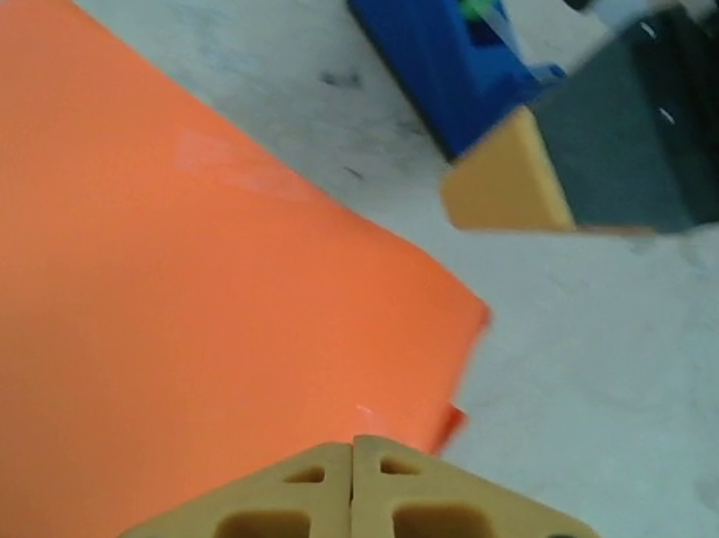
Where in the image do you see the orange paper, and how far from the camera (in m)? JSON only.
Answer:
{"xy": [129, 291], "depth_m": 0.183}

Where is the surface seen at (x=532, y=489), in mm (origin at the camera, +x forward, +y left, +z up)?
(291, -80, -102)

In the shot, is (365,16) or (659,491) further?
(365,16)

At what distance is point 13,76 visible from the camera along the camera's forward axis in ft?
0.65

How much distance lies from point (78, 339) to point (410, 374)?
0.10m

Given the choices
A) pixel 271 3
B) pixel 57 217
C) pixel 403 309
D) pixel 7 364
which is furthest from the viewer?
pixel 271 3

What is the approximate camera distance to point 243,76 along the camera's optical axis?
345mm

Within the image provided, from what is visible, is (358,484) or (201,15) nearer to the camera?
(358,484)

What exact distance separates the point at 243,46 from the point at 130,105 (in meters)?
0.16

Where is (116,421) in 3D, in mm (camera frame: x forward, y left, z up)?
(165, 65, -41)

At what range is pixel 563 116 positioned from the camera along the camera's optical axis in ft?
0.57

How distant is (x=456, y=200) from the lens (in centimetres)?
19.4

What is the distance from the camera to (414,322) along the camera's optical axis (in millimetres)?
219

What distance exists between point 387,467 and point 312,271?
134 millimetres

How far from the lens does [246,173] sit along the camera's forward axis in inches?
8.74

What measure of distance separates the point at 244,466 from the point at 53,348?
2.43 inches

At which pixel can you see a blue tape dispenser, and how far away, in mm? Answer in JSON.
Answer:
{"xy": [439, 30], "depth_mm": 359}

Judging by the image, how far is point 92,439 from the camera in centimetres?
16.1

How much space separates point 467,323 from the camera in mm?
229
